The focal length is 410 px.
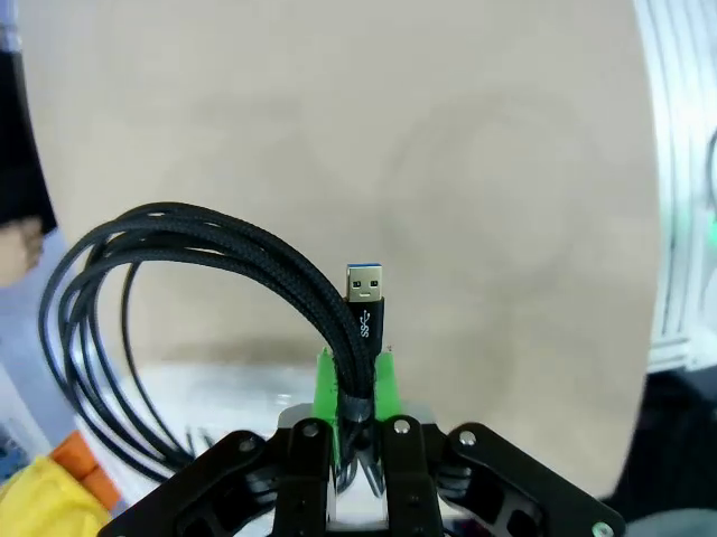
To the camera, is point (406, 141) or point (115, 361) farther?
point (115, 361)

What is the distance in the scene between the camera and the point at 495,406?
1.186ft

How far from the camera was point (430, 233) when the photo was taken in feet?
1.013

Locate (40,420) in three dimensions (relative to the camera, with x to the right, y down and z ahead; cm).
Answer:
(-237.0, 107.7, 225.3)

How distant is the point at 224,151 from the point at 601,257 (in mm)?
320

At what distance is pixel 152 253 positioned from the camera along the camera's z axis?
0.392 feet

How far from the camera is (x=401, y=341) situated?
13.82 inches

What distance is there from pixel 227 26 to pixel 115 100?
0.440 feet

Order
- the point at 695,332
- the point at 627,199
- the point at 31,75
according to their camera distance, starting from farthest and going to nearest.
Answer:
the point at 695,332
the point at 31,75
the point at 627,199

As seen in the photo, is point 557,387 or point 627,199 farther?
point 557,387

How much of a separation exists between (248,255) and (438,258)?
0.717 ft

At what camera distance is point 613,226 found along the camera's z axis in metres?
0.276

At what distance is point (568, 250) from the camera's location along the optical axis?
291mm

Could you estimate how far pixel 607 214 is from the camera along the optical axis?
0.273 meters

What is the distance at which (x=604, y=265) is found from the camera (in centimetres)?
28.9

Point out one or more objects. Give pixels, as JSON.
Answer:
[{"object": "braided black cable coil", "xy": [168, 256]}]

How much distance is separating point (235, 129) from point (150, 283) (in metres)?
0.188

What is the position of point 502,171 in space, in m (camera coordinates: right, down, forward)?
(0.107, -0.077, 0.279)
